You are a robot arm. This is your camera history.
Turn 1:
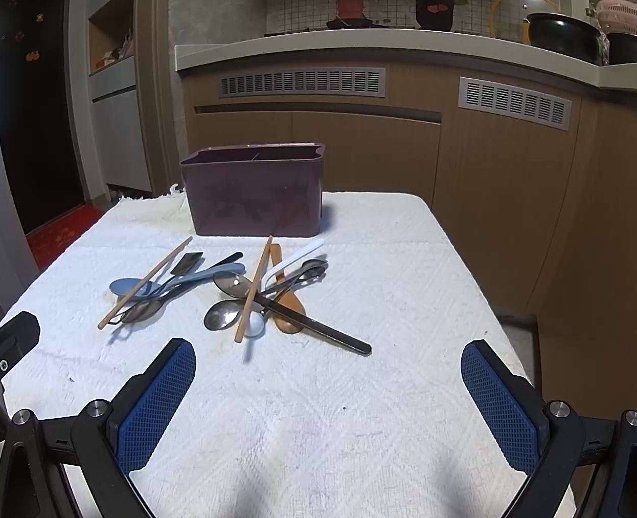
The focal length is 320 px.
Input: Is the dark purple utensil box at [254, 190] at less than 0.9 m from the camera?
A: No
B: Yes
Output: B: Yes
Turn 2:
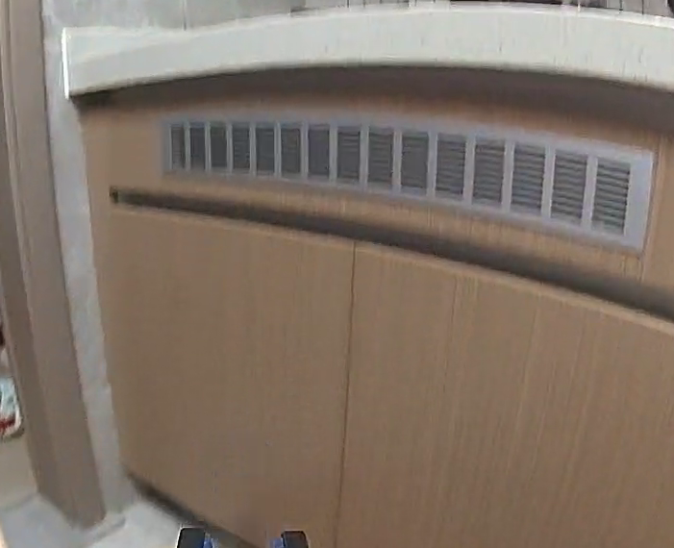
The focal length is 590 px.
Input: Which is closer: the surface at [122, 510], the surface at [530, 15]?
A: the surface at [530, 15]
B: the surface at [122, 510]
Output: A: the surface at [530, 15]
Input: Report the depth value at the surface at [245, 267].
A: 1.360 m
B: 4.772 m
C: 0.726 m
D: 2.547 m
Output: C: 0.726 m
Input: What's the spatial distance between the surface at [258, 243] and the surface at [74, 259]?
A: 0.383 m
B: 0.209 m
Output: A: 0.383 m
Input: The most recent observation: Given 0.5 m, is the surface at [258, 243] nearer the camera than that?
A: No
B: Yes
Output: A: No
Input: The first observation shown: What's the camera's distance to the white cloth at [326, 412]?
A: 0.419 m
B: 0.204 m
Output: B: 0.204 m
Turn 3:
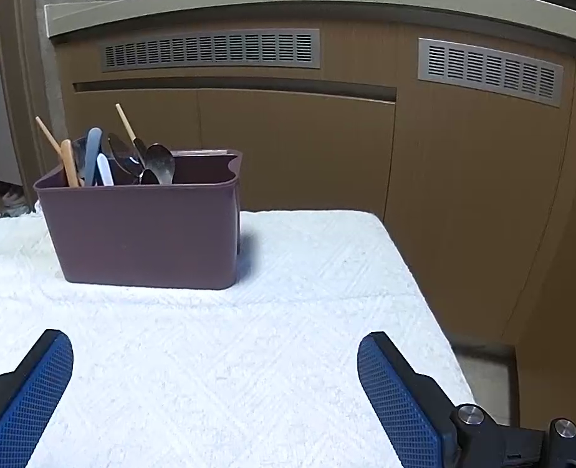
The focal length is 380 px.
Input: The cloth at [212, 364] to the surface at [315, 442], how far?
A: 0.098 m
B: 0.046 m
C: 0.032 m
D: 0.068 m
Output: A: 0.098 m
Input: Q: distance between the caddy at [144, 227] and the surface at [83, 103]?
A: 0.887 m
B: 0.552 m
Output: A: 0.887 m
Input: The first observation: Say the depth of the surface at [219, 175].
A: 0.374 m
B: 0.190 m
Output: A: 0.374 m
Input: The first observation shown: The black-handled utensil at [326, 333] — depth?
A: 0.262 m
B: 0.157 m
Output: A: 0.262 m
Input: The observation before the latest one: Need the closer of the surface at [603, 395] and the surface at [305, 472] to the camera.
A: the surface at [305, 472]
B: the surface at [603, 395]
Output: B: the surface at [603, 395]
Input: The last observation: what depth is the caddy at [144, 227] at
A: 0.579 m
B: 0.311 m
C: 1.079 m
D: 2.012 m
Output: B: 0.311 m
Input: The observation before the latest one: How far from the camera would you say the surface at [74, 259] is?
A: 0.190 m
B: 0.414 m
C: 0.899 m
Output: C: 0.899 m
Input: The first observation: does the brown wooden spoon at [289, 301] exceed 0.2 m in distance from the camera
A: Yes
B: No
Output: A: Yes
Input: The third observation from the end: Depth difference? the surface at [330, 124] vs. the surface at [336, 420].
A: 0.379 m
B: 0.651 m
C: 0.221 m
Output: B: 0.651 m
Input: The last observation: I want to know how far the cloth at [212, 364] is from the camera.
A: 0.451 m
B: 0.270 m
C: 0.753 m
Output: B: 0.270 m
